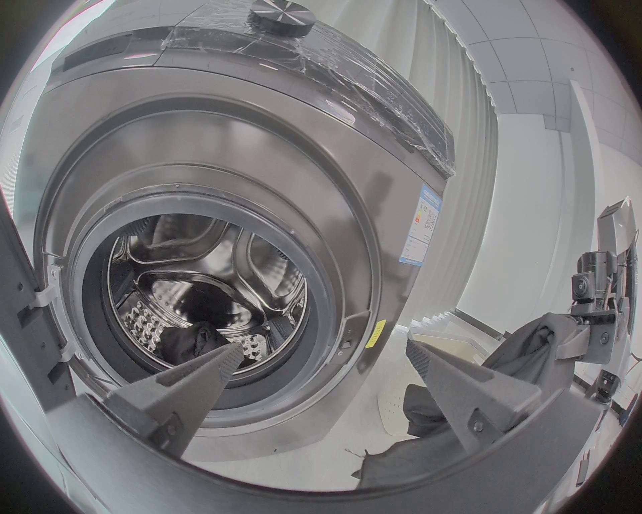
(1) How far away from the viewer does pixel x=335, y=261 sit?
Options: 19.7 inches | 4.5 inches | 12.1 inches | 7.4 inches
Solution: 7.4 inches
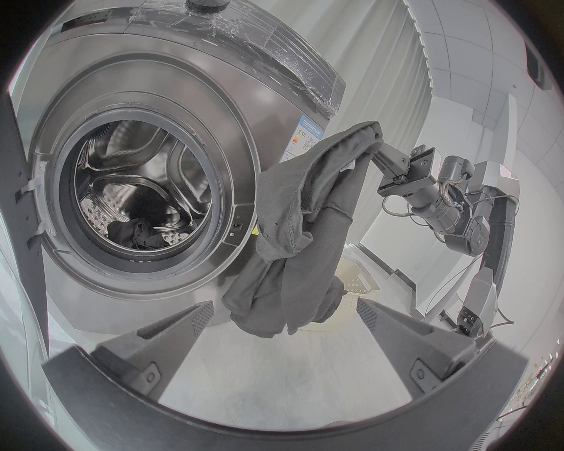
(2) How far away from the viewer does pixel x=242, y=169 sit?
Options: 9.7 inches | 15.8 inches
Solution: 9.7 inches
